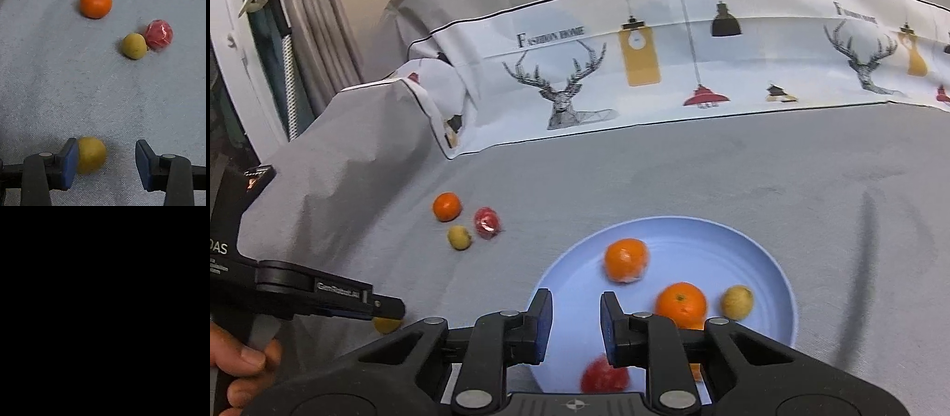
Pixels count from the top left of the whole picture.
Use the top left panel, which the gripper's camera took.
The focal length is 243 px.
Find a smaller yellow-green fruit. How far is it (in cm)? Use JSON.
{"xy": [133, 46], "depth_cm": 24.2}
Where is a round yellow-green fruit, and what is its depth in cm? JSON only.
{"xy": [91, 155], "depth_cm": 17.1}
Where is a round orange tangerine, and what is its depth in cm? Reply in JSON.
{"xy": [95, 3], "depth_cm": 26.4}
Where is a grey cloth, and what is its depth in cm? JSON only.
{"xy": [38, 71], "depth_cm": 22.6}
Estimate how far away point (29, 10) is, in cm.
26.5
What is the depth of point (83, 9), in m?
0.270
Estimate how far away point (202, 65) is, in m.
0.272
